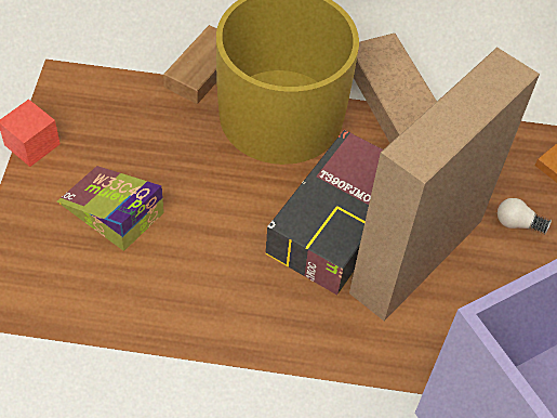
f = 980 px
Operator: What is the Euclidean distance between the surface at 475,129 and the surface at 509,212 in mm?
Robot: about 151 millimeters
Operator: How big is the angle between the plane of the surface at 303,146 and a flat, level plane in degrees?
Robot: about 87 deg
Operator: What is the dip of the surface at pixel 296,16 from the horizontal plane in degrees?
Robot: about 89 deg
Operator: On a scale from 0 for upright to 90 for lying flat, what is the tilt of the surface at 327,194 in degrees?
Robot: about 90 deg
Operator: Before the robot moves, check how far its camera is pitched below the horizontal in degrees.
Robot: about 56 deg
